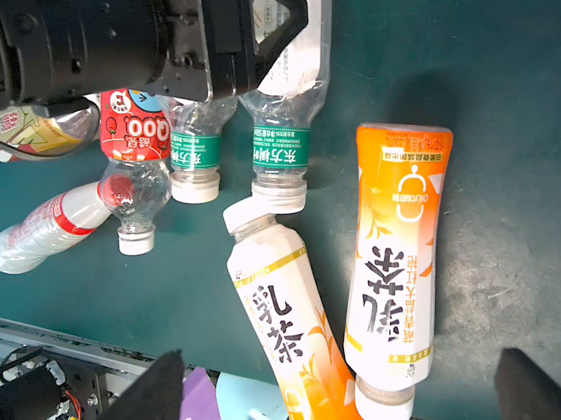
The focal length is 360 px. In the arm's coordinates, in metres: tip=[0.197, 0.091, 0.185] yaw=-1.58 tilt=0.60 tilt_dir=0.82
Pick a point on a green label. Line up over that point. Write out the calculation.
Green label: at (279, 147)
Spot straight below the gripper: (430, 239)
Gap right in the image ≈ -0.109 m
Gap up in the image ≈ 0.051 m
Image right, in the arm's axes = (cos(yaw), sin(yaw)) = (cos(-1.58), sin(-1.58)) = (-0.009, -1.000)
Image up, in the arm's axes = (-sin(yaw), cos(yaw)) = (1.000, -0.009)
Move = gap right · image right + gap up · image up = -0.109 · (-0.009, -1.000) + 0.051 · (1.000, -0.009) = (0.052, 0.109) m
Goal = tip + move = (0.197, 0.091) + (0.052, 0.109) = (0.249, 0.200) m
Distance to move = √(0.052² + 0.109²) = 0.121 m
Lined up to begin with (within 0.02 m)? 0.121 ≥ 0.02, so no
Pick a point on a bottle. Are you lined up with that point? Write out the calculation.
Bottle: at (269, 262)
Spot straight below the gripper: (430, 239)
Gap right in the image ≈ -0.113 m
Gap up in the image ≈ -0.027 m
Image right, in the arm's axes = (cos(yaw), sin(yaw)) = (cos(-1.58), sin(-1.58)) = (-0.009, -1.000)
Image up, in the arm's axes = (-sin(yaw), cos(yaw)) = (1.000, -0.009)
Move = gap right · image right + gap up · image up = -0.113 · (-0.009, -1.000) + (-0.027) · (1.000, -0.009) = (-0.026, 0.113) m
Goal = tip + move = (0.197, 0.091) + (-0.026, 0.113) = (0.171, 0.204) m
Distance to move = √((-0.026)² + 0.113²) = 0.116 m
Lined up (within 0.02 m)? 0.116 ≥ 0.02, so no
